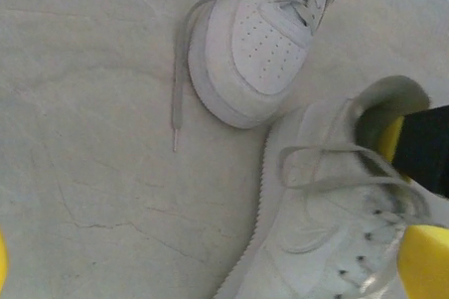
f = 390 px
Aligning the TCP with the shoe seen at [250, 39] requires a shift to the right.
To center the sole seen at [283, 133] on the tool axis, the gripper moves 6.7 cm right and 9.0 cm down.
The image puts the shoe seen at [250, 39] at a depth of 30.7 cm.
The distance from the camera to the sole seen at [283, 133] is 31.4 cm.
